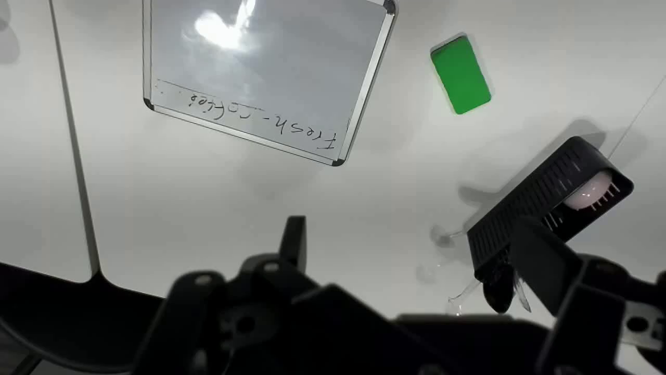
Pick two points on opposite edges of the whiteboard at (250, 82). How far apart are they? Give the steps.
Real size ~ 37.5 cm
Edge pixels: (143, 82), (371, 82)
Size in pixels = 371 - 143 = 228 px
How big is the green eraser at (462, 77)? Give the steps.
Real size ~ 10.5 cm
Edge pixels: (447, 43), (476, 107)
Size in pixels = sqrt((476 - 447)**2 + (107 - 43)**2) = 70 px
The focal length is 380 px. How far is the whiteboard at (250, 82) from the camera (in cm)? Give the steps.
Depth = focal length * real size / size in pixels = 380 * 37.5 / 228 = 62.5 cm
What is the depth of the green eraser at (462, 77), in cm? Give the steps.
Depth = focal length * real size / size in pixels = 380 * 10.5 / 70 = 57.0 cm
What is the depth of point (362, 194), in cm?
70.1
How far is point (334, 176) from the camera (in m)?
0.687
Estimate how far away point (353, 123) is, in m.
0.627
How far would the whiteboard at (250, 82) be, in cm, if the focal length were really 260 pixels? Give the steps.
Depth = focal length * real size / size in pixels = 260 * 37.5 / 228 = 42.8 cm
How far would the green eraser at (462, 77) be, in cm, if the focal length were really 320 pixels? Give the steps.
Depth = focal length * real size / size in pixels = 320 * 10.5 / 70 = 48.0 cm
